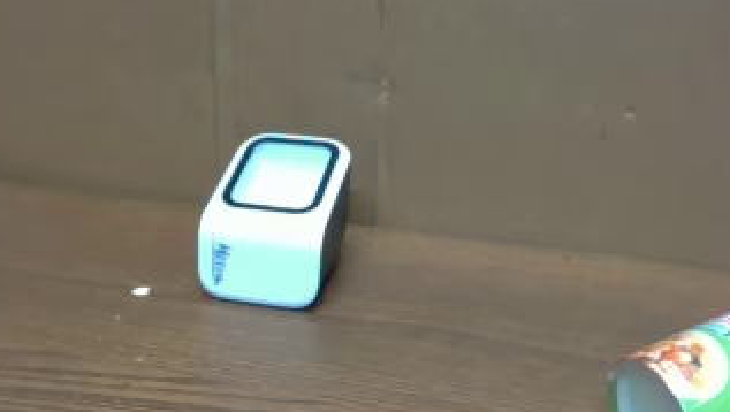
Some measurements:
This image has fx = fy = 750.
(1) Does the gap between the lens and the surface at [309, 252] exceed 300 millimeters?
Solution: yes
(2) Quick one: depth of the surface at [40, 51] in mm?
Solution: 696 millimeters
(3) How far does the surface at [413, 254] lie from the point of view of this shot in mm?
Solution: 607 millimeters
